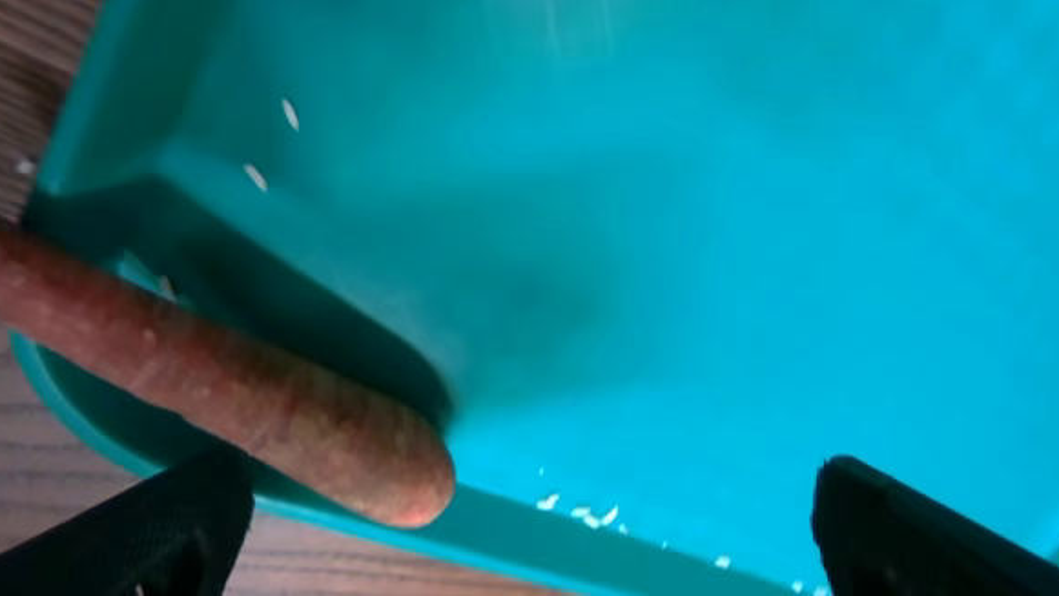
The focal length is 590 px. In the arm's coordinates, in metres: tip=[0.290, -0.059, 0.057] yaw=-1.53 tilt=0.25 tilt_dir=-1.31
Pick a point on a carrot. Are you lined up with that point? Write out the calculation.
Carrot: at (327, 431)
Spot straight below the gripper: (470, 304)
Offset right in the image: about -0.035 m
Offset up in the image: about -0.015 m
Image right, in the arm's axes = (cos(yaw), sin(yaw)) = (cos(-1.53), sin(-1.53)) = (0.041, -0.999)
Image up, in the arm's axes = (-sin(yaw), cos(yaw)) = (0.999, 0.041)
Move = offset right * image right + offset up * image up = -0.035 * (0.041, -0.999) + (-0.015) * (0.999, 0.041) = (-0.016, 0.034) m
New position = tip + move = (0.290, -0.059) + (-0.016, 0.034) = (0.274, -0.025) m
Distance to move = sqrt((-0.016)^2 + 0.034^2) = 0.038 m
Lined up (within 0.02 m)? 0.038 >= 0.02, so no
